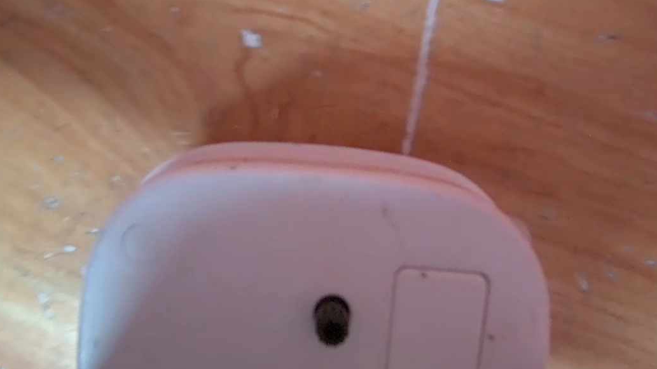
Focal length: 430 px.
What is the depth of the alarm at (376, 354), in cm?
7.9
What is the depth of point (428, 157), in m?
0.115
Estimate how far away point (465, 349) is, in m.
0.078
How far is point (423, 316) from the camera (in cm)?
7.7
